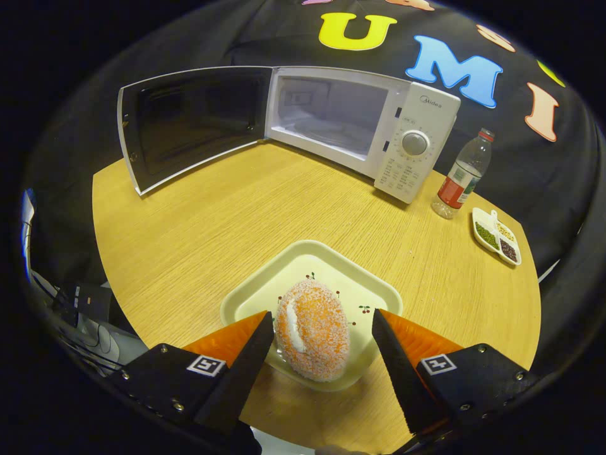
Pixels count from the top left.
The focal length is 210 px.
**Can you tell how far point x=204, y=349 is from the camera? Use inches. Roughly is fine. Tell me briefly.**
It's 3 in away.

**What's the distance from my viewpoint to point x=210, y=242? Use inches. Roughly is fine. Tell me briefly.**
Depth: 9 in.

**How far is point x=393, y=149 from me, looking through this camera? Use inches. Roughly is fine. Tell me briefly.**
It's roughly 11 in from the lens.

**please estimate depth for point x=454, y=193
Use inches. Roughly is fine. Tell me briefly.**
Looks like 12 in.

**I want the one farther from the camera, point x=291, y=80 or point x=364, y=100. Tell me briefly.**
It's point x=291, y=80.

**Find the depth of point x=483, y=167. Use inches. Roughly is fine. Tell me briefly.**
The camera is 9 in from point x=483, y=167.

